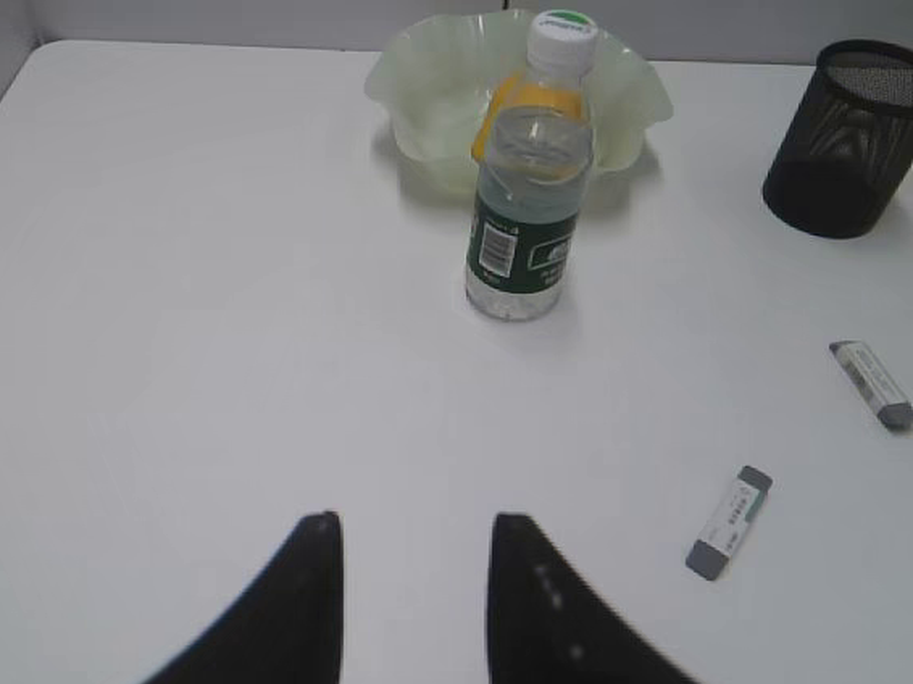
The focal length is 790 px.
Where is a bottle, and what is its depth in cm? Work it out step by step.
Position in the image: (534, 141)
Opposite edges: (480, 161), (588, 168)
Size in pixels = √((588 − 480)² + (168 − 161)²) = 108 px
Real size ≈ 5.6 cm
Distance = focal length × real size / size in pixels = 790 × 5.6 / 108 = 41.0 cm
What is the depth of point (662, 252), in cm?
52.1
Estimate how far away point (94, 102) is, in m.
0.615
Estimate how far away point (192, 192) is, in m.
0.546
